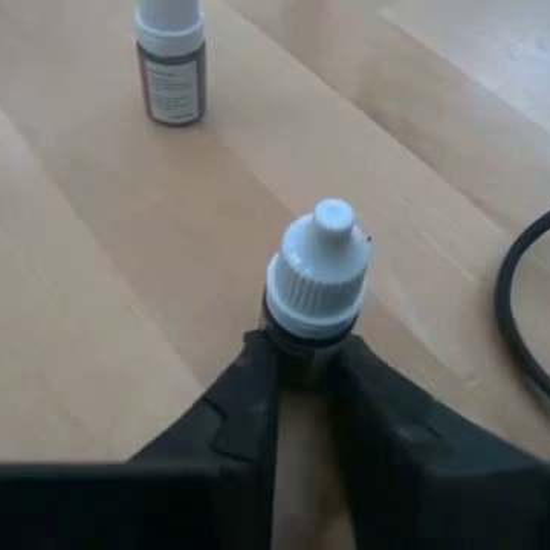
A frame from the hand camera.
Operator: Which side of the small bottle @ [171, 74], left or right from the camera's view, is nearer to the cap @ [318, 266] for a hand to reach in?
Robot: Right
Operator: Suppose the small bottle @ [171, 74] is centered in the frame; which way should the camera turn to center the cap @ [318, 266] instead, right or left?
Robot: Right
